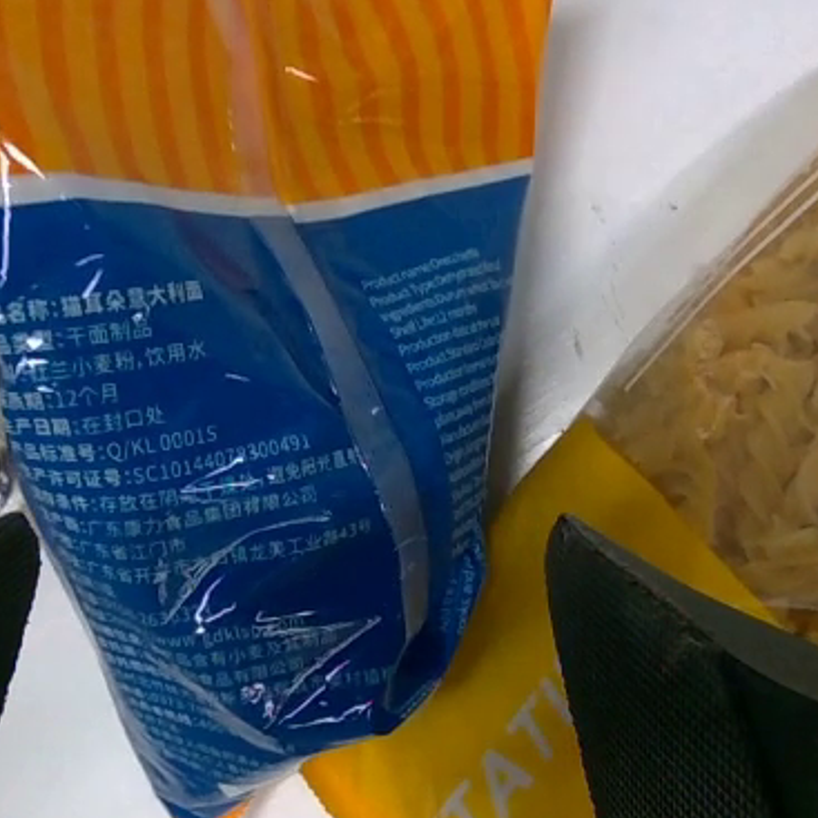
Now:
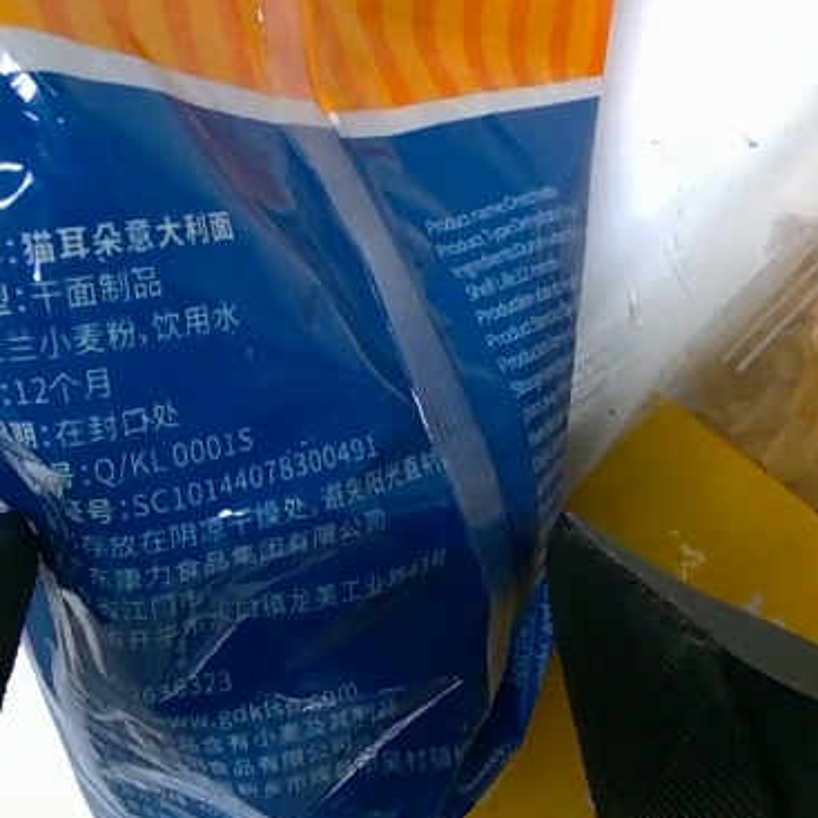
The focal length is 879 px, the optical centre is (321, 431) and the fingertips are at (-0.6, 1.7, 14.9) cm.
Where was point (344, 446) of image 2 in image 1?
[285, 440]
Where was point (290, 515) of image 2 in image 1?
[244, 487]
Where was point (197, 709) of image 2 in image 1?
[187, 632]
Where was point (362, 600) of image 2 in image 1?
[304, 553]
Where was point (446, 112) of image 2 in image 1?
[388, 197]
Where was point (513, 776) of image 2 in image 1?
[444, 707]
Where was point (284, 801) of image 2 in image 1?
[255, 707]
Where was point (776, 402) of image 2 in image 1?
[647, 414]
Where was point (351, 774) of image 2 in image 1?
[304, 687]
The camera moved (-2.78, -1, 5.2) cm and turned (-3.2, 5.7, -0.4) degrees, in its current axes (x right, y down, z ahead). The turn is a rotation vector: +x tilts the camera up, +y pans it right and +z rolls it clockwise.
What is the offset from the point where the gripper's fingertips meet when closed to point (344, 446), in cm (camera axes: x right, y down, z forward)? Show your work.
Same point in image 1: (285, 440)
Lens distortion: small
Corrected for the turn = (285, 440) rotated by (3.2, -5.7, 0.4) degrees = (197, 390)
Disparity in x = 197 - 344 = -147 px
Pixels from centre = 197 - 321 = -124 px
Depth = (focal length · move right - pixels from centre · move ahead) / disparity = (879 · (-2.78) - (-124) · 5.2) / (-147) = (-2443.62 - (-644.8)) / (-147) = -1798.82 / (-147) = 12.2 cm
Right of the camera = (x - centre x) · depth / focal length = (344 - 321) · 12.2 / 879 = 0.3 cm
Down from the camera = (y - centre y) · depth / focal length = (446 - 431) · 12.2 / 879 = 0.2 cm
Offset = (right, down, depth) - fingertips = (0.3, 0.2, 12.2) - (-0.6, 1.7, 14.9) = (0.9, -1.5, -2.7) cm
Between the fingers? no
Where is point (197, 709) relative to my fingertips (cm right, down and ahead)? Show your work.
Same point in image 1: (187, 632)
Lens distortion: small
Corrected for the turn = (187, 632) rotated by (3.2, -5.7, 0.4) degrees = (97, 583)
Disparity in y = 583 - 709 = -126 px
Pixels from centre = 583 - 431 = 152 px
Depth = (focal length · move down - pixels from centre · move ahead) / disparity = (879 · (-1) - 152 · 5.2) / (-126) = (-879 - 790.4) / (-126) = -1669.4 / (-126) = 13.2 cm
Right of the camera = (x - centre x) · depth / focal length = (197 - 321) · 13.2 / 879 = -1.9 cm
Down from the camera = (y - centre y) · depth / focal length = (709 - 431) · 13.2 / 879 = 4.2 cm
Offset = (right, down, depth) - fingertips = (-1.9, 4.2, 13.2) - (-0.6, 1.7, 14.9) = (-1.3, 2.5, -1.7) cm
Between the fingers? maybe
